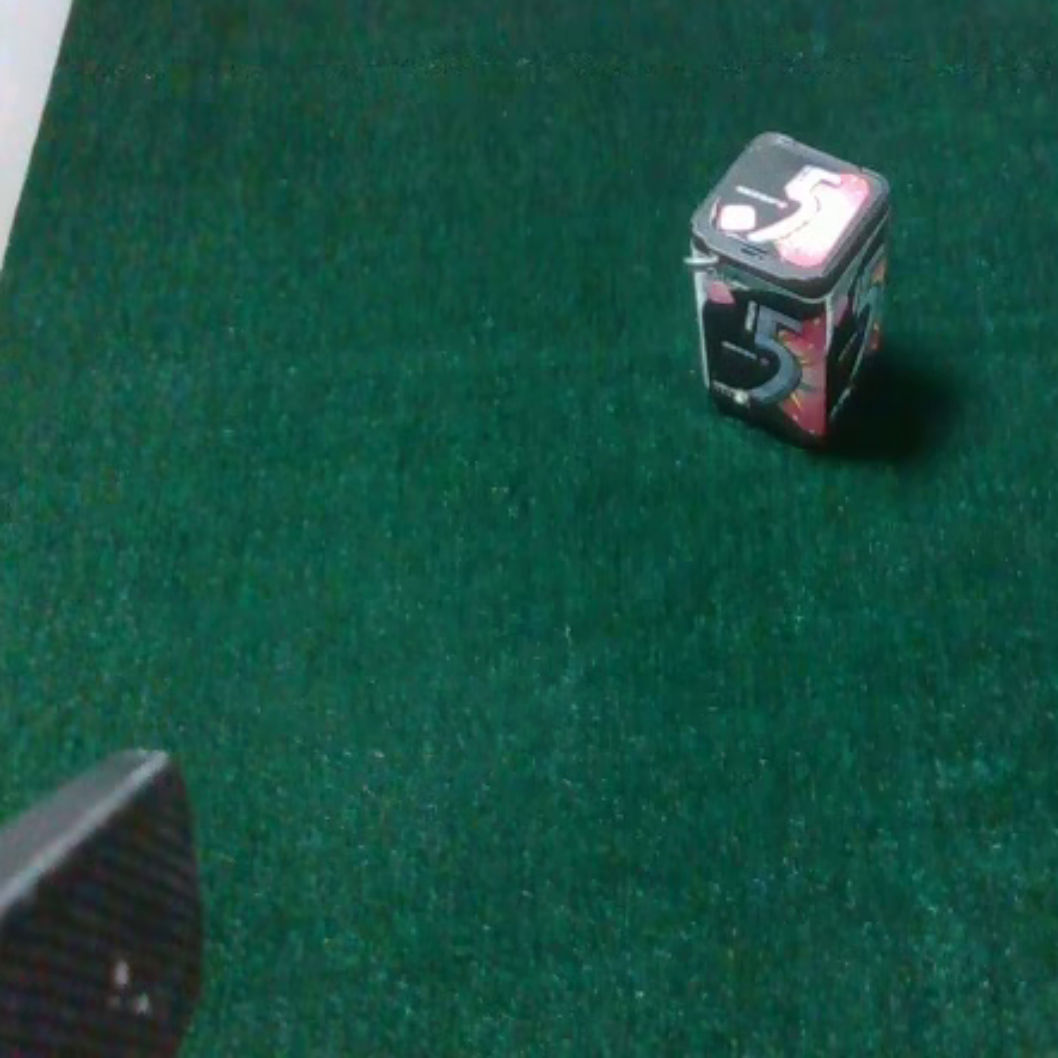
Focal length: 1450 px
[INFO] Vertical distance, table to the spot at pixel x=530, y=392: 0.0 cm
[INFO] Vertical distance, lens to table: 36.2 cm
